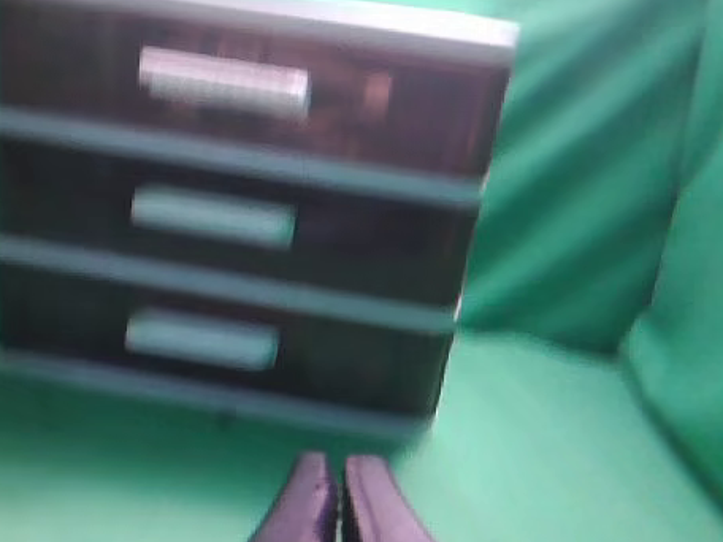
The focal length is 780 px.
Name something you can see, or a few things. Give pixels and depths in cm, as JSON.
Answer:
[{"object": "drawer", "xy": [246, 84], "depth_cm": 47.7}]

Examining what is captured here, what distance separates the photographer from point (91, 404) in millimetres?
547

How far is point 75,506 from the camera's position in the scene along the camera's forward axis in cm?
44.3

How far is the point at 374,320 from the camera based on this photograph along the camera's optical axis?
1.717ft

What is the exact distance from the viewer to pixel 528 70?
0.704 metres

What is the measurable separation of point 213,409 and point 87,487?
11.5cm

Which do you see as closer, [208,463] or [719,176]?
[208,463]

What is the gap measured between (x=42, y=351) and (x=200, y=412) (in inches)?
4.75

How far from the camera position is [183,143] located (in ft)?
1.607

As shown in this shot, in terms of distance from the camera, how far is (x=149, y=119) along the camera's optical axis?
0.486 m

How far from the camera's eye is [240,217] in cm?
50.4

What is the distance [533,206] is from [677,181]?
0.131 metres

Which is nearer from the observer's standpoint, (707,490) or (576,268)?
(707,490)

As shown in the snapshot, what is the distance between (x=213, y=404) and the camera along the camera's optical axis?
55.4cm

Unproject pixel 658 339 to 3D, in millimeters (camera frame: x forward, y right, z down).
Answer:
(718, 270, 63)

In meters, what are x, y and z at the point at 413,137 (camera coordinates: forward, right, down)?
(0.484, 0.032, -0.083)

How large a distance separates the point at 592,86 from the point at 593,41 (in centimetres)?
3.8

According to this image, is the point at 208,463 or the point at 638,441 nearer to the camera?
the point at 208,463
